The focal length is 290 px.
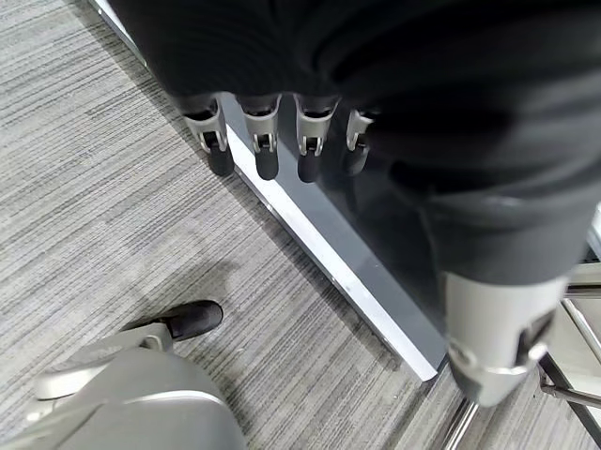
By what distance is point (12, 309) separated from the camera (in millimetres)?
487

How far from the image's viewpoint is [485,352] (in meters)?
0.07

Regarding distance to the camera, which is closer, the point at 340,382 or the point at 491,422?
the point at 340,382

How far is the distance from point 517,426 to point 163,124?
4.057 ft

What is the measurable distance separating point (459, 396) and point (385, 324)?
17.01 inches

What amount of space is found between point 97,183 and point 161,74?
24.07 inches

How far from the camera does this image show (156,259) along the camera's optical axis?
1.896 feet

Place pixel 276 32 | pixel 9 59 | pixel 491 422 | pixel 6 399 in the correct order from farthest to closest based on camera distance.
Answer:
pixel 491 422
pixel 9 59
pixel 6 399
pixel 276 32

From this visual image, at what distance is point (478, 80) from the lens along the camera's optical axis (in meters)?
0.05

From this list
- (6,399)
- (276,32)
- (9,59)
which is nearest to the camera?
(276,32)

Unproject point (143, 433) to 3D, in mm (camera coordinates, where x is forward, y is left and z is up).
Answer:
(185, 103, -120)

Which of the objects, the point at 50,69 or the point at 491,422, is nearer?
the point at 50,69

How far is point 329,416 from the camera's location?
656 millimetres

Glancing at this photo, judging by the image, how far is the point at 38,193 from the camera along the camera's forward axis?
1.727 ft

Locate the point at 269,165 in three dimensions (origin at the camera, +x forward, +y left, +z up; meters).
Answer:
(0.190, 0.024, 0.050)

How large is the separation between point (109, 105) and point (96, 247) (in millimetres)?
292

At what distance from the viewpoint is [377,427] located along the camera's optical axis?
0.69 metres

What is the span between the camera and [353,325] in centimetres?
71.6

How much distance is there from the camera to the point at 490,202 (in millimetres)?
50

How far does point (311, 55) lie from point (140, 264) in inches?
23.84

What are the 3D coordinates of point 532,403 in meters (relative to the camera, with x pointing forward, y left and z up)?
(0.896, -0.688, -0.494)

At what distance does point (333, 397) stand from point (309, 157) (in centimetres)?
65.0

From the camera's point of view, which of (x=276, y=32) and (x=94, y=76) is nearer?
(x=276, y=32)
